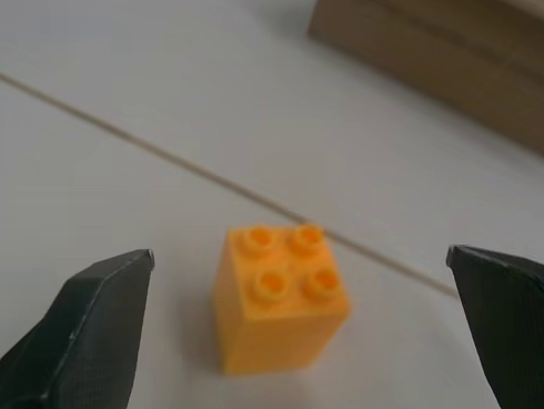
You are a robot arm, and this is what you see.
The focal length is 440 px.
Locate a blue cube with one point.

no blue cube in view

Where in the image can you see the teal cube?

not found

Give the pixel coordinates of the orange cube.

(278, 297)

